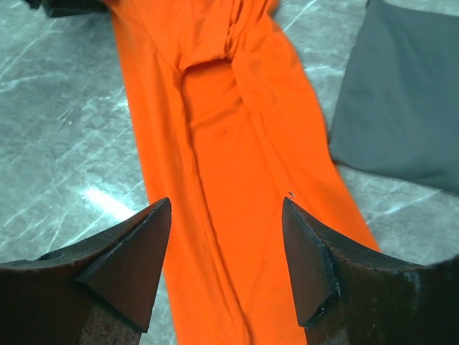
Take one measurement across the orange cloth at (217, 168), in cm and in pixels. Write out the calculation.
Actual size ≈ 23.1 cm
Edges: (145, 184), (326, 146)
Apparent size = sqrt((326 - 145)^2 + (184 - 146)^2) = 185 px
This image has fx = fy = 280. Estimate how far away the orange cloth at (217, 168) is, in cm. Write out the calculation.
Distance from the camera = focal length * actual size / apparent size = 280 * 23.1 / 185 = 35.0 cm
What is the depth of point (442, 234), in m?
0.32
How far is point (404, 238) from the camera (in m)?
0.32
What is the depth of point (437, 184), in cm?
31.2
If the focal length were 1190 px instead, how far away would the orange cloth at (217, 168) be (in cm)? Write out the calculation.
Distance from the camera = focal length * actual size / apparent size = 1190 * 23.1 / 185 = 148.6 cm
